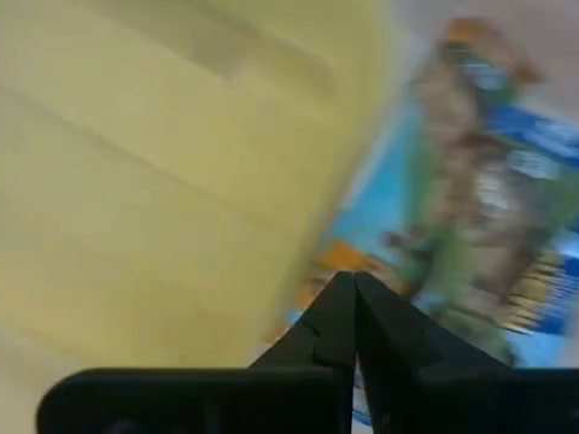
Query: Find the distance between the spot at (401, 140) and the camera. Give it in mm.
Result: 144
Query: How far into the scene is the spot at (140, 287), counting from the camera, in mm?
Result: 173
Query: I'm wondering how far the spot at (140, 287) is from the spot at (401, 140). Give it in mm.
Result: 125
